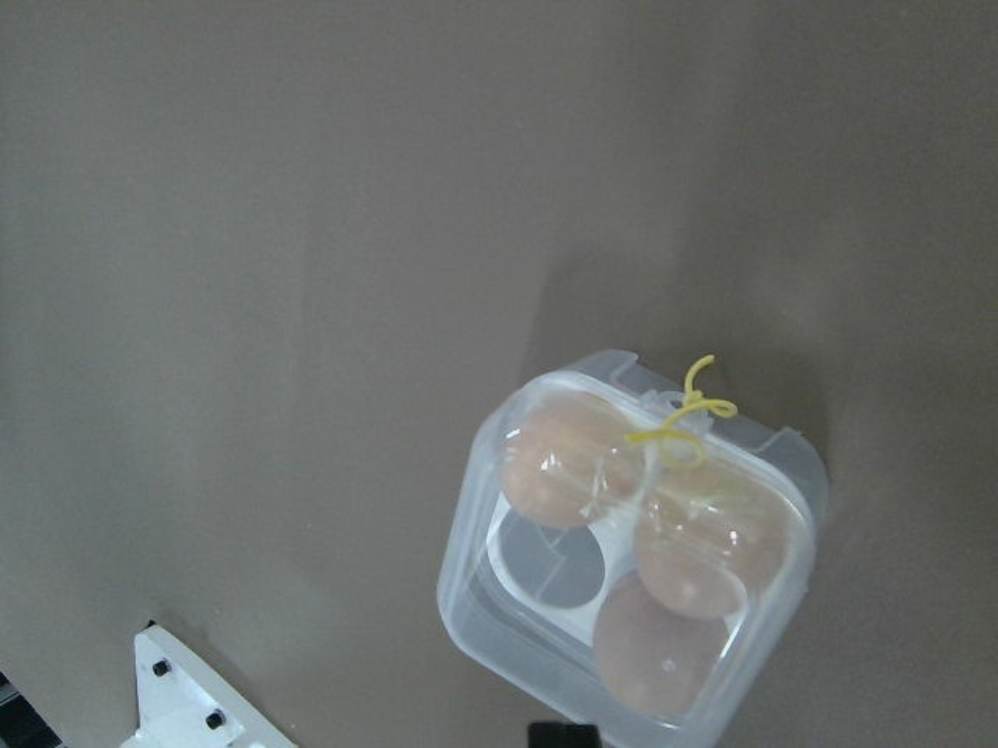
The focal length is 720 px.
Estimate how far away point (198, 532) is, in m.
0.46
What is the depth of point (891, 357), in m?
0.20
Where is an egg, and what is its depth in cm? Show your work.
Pixel: (657, 655)
Endpoints: (597, 622), (705, 680)
Span in pixels = √((705 - 597)² + (680 - 622)²) = 123 px
Physical span ≈ 3.6 cm
Distance from the camera = focal length × physical span / span in pixels = 720 × 3.6 / 123 = 21.1 cm
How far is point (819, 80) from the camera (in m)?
0.20
